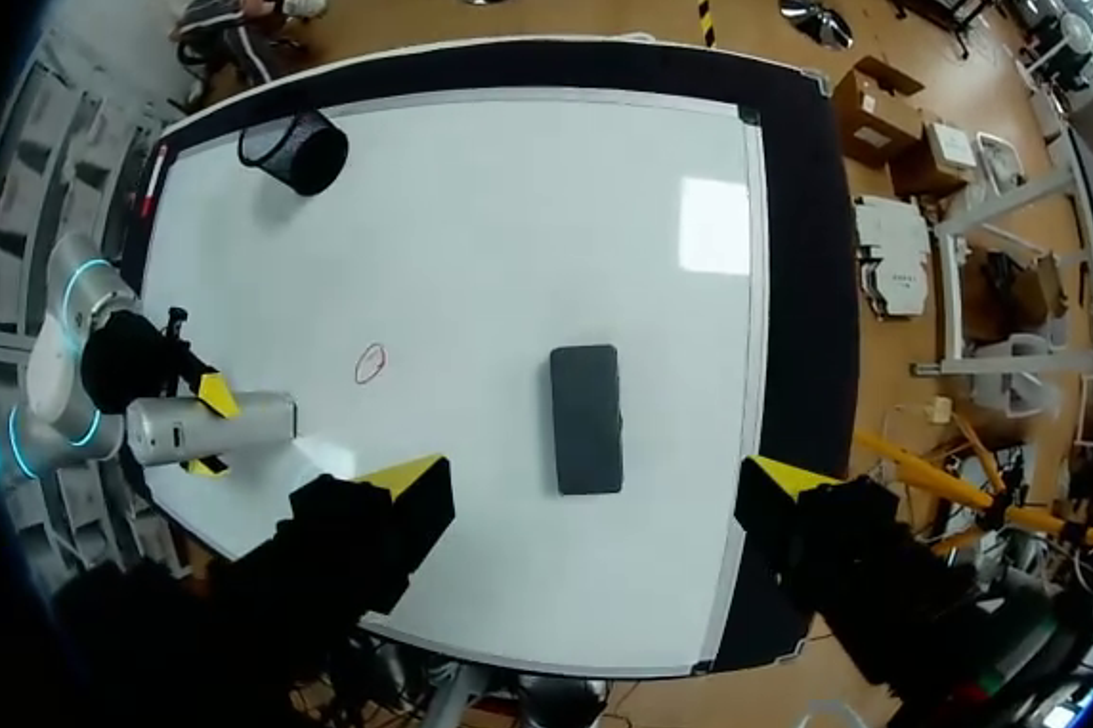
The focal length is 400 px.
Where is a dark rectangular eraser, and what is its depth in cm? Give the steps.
Pixel: (587, 417)
Opposite edges: (583, 347), (590, 494)
Size in the image = √((590 − 583)² + (494 − 347)²) = 147 px
Physical size ≈ 10.9 cm
Depth = focal length × physical size / size in the image = 400 × 10.9 / 147 = 29.7 cm
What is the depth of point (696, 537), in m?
0.306
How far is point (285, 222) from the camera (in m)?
0.343
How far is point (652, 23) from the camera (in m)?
1.225
